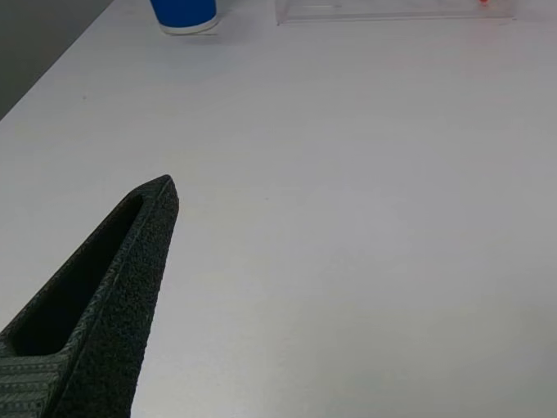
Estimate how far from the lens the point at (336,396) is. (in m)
Estimated at 0.231 meters.
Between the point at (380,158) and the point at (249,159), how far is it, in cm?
About 9.1 centimeters, straight-line.
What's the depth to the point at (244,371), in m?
Close to 0.247 meters.
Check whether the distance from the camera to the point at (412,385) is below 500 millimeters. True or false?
True.
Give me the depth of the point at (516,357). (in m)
Looks like 0.230 meters.
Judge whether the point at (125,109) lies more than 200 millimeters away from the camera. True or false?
True.
